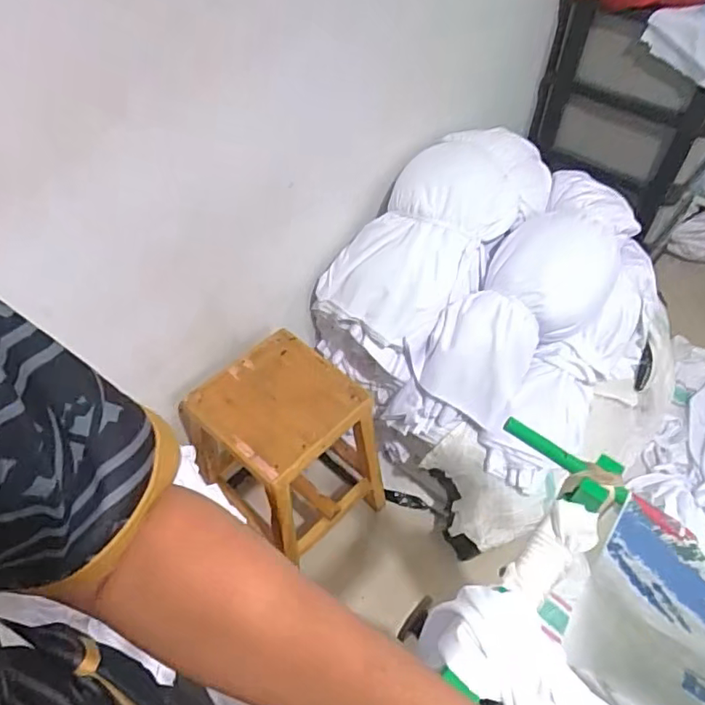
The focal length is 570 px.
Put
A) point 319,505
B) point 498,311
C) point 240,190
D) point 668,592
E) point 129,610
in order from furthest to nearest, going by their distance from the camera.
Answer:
1. point 319,505
2. point 498,311
3. point 240,190
4. point 668,592
5. point 129,610

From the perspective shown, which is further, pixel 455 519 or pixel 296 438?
pixel 455 519

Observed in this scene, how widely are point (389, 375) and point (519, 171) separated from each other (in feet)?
1.865

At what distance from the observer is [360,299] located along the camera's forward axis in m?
1.299

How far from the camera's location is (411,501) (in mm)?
1555

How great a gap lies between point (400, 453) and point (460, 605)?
3.109ft

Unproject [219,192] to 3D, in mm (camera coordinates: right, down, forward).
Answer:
(-207, -247, 880)

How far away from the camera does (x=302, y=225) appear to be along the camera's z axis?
133.9 cm

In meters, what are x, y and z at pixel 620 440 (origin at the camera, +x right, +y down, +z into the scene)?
(0.700, 0.229, 1.485)

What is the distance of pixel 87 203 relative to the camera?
819mm

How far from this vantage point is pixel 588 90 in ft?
5.392

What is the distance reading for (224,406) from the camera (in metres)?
1.196

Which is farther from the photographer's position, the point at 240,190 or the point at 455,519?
the point at 455,519

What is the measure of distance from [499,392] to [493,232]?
372 mm

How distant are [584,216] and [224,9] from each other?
0.913m

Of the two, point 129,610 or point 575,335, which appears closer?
point 129,610

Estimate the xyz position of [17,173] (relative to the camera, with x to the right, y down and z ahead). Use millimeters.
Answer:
(-453, -242, 767)

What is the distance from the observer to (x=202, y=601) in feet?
1.014

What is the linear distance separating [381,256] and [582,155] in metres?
0.886

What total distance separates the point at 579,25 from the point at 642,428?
109.3 centimetres

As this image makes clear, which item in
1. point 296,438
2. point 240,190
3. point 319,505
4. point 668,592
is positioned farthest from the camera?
point 319,505

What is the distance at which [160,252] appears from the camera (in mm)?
925

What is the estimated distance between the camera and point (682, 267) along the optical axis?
2136 mm
